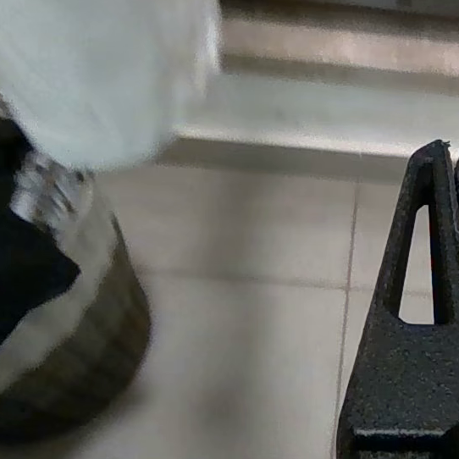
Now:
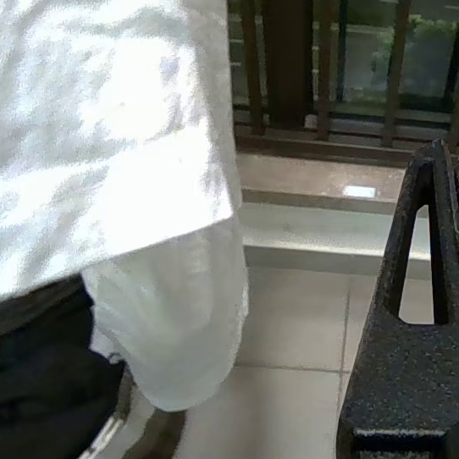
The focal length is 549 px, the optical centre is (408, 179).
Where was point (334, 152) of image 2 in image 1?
[339, 15]
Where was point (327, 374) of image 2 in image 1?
[330, 291]
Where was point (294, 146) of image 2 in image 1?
[288, 6]
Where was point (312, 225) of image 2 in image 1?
[311, 114]
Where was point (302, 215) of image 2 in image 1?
[300, 99]
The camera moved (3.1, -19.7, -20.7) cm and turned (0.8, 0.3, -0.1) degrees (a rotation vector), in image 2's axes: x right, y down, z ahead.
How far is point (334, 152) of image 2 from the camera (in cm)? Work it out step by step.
Same point in image 1: (339, 15)
Lens distortion: small
With the camera's turn undone = (339, 15) rotated by (-0.8, -0.3, 0.1) degrees = (337, 23)
Disparity in y = 23 − 152 = -129 px
Pixels from centre = 23 − 179 = -156 px
Depth = (focal length × move down − pixels from centre × move ahead) / disparity = (549 × (-19.7) − (-156) × (-20.7)) / (-129) = (-10815.3 − 3229.2) / (-129) = -14044.5 / (-129) = 108.9 cm
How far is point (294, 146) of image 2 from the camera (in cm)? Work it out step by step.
Same point in image 1: (288, 6)
Lens distortion: small
With the camera's turn undone = (288, 6) rotated by (-0.8, -0.3, 0.1) degrees = (286, 14)
Disparity in y = 14 − 146 = -132 px
Pixels from centre = 14 − 179 = -165 px
Depth = (focal length × move down − pixels from centre × move ahead) / disparity = (549 × (-19.7) − (-165) × (-20.7)) / (-132) = (-10815.3 − 3415.5) / (-132) = -14230.8 / (-132) = 107.8 cm
